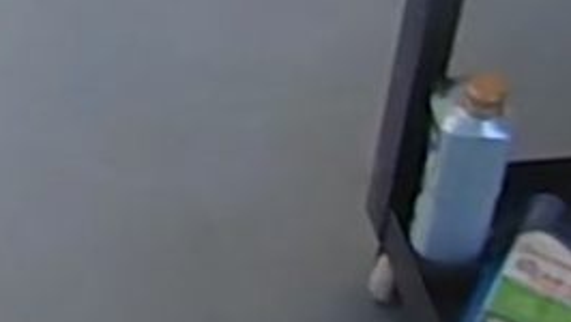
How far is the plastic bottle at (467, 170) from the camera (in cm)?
101.3
